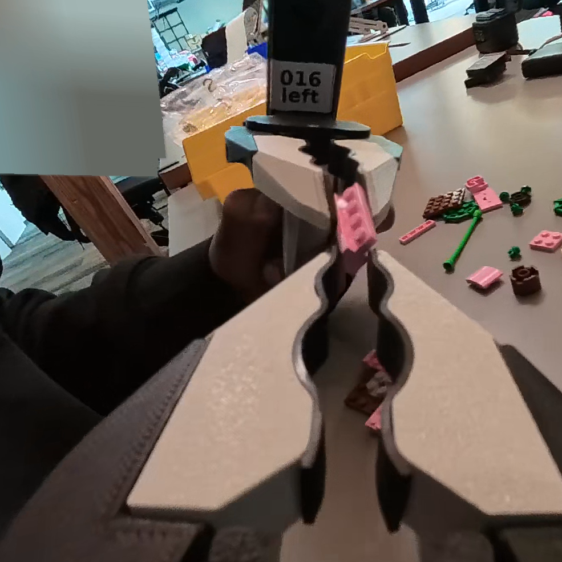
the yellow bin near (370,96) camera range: 58.0 centimetres
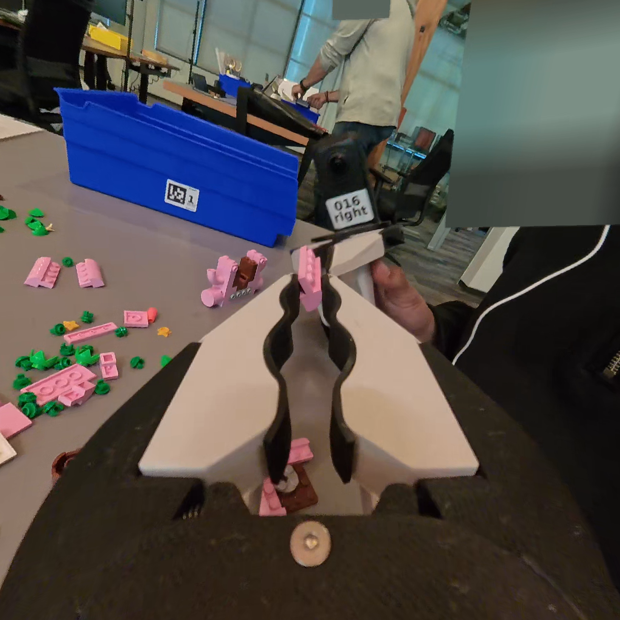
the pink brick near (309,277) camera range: 14.3 centimetres
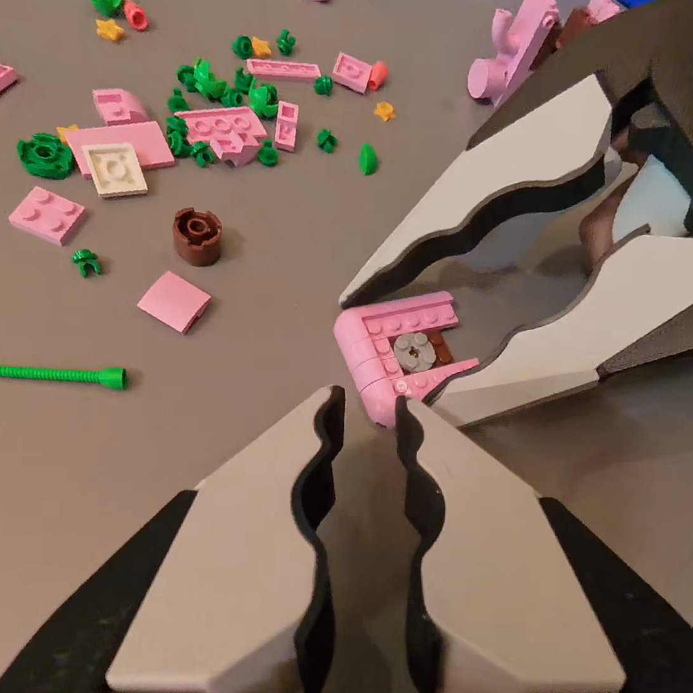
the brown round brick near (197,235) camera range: 18.5 centimetres
